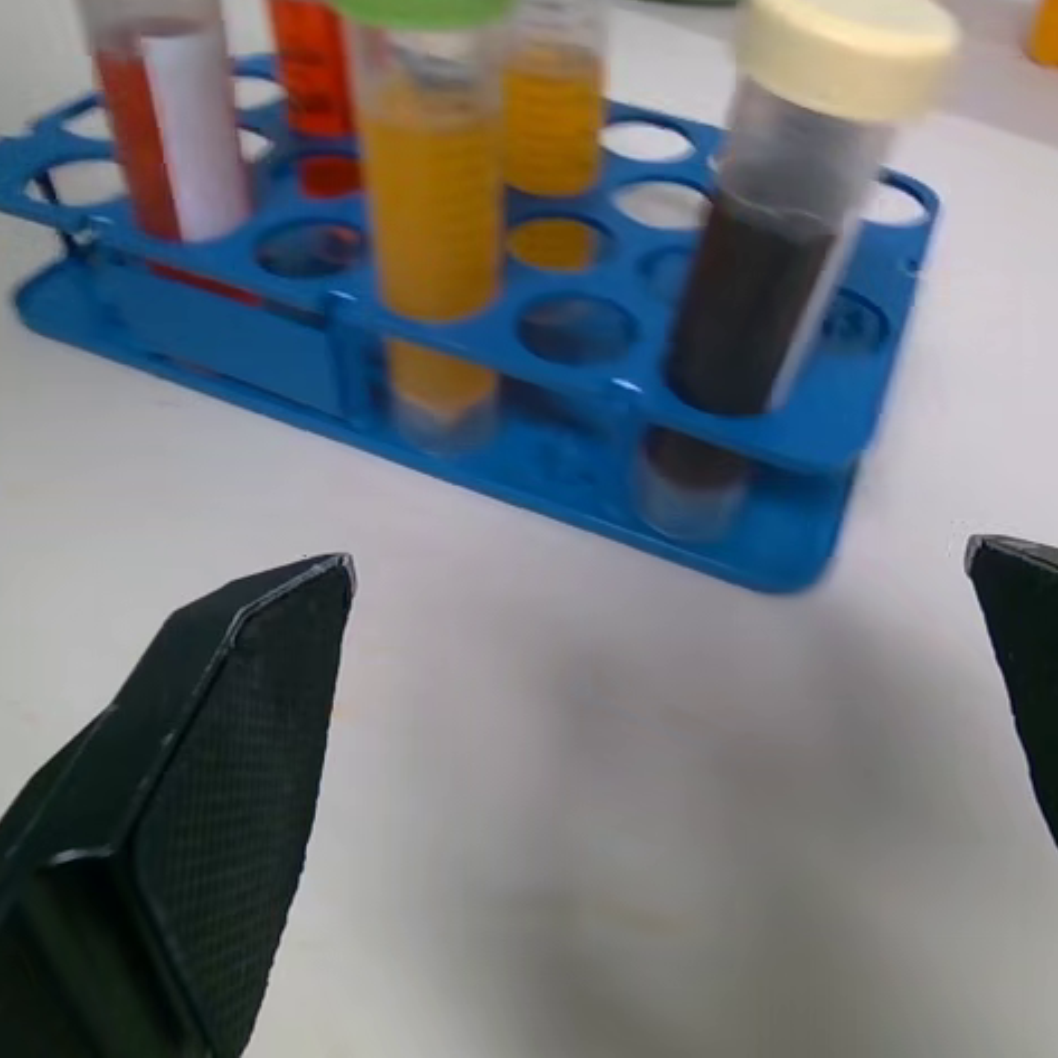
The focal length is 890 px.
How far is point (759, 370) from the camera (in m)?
0.173
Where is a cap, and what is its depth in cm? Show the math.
Pixel: (857, 52)
Opposite edges: (739, 53), (956, 53)
Size in pixels = 956 − 739 = 217 px
Actual size ≈ 3.2 cm
Distance = focal length × actual size ÷ size in pixels = 890 × 3.2 ÷ 217 = 13.1 cm
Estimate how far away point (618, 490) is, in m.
0.220
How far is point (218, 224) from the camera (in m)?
0.214
